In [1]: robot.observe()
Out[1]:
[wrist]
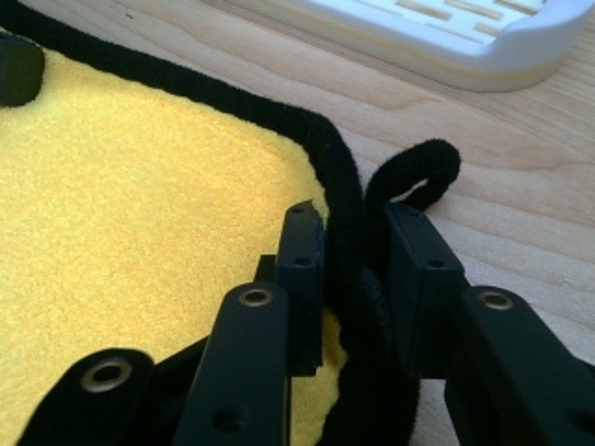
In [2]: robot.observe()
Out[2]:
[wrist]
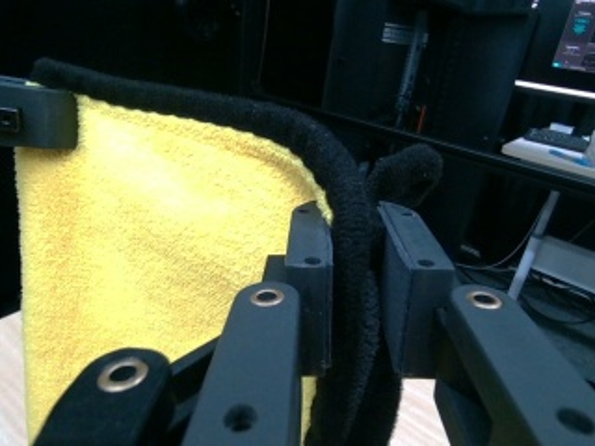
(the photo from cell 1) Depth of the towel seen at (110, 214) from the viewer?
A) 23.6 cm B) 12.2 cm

B

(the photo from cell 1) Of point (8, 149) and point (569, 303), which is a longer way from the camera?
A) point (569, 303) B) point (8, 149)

B

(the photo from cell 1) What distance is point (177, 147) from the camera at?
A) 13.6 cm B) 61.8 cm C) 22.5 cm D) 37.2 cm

A

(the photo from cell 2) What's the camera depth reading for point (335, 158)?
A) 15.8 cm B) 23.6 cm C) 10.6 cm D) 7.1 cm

C

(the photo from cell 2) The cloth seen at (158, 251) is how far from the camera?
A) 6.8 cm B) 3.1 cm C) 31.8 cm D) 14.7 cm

D

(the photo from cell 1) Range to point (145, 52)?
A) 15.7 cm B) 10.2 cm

A

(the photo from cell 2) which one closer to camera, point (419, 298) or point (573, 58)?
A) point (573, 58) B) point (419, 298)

B

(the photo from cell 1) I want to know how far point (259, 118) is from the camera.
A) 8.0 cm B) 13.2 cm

B

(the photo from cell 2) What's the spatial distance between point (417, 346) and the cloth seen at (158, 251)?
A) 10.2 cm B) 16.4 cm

A

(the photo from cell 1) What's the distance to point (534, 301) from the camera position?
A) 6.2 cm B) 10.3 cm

B

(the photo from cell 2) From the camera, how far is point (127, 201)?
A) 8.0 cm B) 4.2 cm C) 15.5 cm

C

